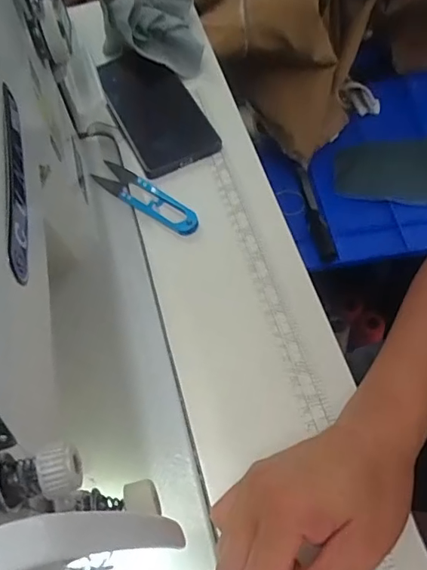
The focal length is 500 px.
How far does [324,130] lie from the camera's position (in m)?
0.78

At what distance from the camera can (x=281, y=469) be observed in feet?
0.88

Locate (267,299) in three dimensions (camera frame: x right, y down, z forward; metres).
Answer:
(0.042, 0.012, 0.392)

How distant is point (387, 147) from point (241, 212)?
46.6cm

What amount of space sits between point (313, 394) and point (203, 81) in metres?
0.33

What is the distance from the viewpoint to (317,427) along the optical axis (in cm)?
33.8

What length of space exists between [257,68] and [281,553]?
572mm

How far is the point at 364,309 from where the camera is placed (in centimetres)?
104.3

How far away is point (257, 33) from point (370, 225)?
0.31 m

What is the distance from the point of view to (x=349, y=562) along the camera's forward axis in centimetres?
23.6

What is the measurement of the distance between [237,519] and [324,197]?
58.2cm

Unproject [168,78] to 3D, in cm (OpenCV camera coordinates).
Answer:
(-4.5, -20.4, 51.7)

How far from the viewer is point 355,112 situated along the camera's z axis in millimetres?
828

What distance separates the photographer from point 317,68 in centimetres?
65.5

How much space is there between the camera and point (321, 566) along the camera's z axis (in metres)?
0.24

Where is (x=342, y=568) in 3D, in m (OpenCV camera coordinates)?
(0.062, 0.138, 0.235)

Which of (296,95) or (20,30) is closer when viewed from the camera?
(20,30)

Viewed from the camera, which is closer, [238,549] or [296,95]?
[238,549]

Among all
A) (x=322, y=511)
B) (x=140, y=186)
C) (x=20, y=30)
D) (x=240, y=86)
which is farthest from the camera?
(x=240, y=86)

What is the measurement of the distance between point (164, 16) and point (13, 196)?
392 millimetres

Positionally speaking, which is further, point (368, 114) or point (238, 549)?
point (368, 114)

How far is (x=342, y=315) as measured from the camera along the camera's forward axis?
1.06 meters

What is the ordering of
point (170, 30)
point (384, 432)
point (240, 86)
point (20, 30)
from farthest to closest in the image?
point (240, 86) → point (170, 30) → point (20, 30) → point (384, 432)
